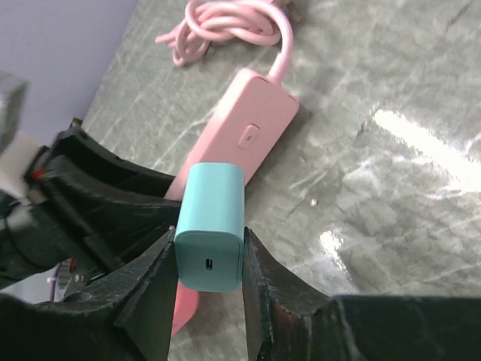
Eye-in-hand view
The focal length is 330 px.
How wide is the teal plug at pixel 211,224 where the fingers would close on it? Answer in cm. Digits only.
2.6

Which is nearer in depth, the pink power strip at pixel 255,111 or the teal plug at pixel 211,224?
teal plug

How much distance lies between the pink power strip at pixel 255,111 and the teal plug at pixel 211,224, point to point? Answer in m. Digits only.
0.122

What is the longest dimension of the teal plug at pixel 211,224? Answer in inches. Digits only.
2.2

